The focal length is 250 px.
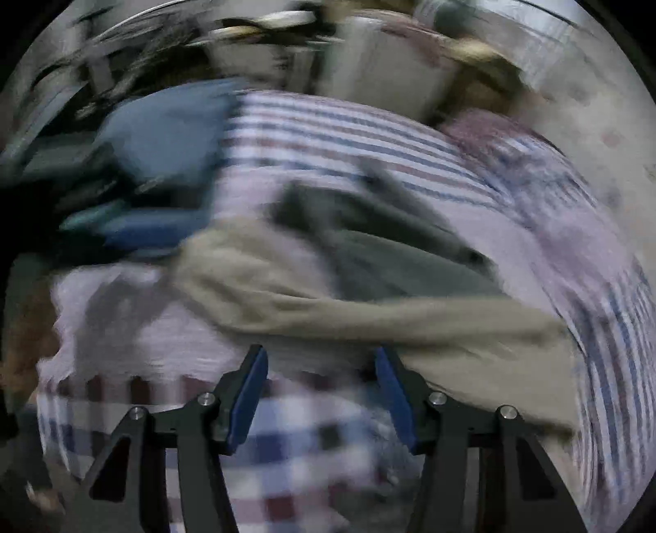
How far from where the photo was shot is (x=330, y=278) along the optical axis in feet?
0.767

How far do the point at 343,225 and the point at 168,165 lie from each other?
0.199m

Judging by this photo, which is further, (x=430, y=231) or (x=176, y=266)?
(x=430, y=231)

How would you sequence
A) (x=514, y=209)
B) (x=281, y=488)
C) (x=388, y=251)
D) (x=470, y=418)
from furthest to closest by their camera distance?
(x=514, y=209)
(x=388, y=251)
(x=281, y=488)
(x=470, y=418)

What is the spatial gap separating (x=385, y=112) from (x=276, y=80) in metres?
0.795

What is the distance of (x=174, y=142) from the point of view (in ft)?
0.734

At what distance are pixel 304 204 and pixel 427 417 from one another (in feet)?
0.658

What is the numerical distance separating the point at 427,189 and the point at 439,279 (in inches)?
9.91

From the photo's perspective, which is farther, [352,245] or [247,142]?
[247,142]

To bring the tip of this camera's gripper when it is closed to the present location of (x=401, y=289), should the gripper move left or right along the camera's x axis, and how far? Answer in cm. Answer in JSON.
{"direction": "right", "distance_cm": 6.3}

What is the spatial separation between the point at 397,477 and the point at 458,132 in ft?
2.469

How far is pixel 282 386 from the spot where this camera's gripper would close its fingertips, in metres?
0.063

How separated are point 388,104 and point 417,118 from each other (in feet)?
0.543

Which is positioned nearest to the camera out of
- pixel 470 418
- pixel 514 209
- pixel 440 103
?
pixel 470 418

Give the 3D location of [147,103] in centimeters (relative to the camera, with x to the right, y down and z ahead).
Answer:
(-27.8, -28.5, 24.6)

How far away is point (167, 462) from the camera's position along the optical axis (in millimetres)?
114

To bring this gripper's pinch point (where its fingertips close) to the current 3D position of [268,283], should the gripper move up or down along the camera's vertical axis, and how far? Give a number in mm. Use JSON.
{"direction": "up", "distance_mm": 36}

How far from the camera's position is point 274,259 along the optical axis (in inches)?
8.49

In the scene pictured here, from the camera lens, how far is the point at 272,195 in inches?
10.23

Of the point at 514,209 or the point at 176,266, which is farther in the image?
the point at 514,209

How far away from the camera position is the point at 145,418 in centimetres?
5.8

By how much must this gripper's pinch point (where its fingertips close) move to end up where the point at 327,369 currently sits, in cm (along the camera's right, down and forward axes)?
(0.2, 3.1, 6.0)

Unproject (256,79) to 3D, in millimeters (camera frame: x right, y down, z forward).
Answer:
(-318, -958, 868)

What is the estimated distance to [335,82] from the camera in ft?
2.562

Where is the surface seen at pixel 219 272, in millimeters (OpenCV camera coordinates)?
(-84, -9, 191)

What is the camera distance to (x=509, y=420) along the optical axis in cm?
5.6

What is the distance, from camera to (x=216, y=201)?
9.14 inches
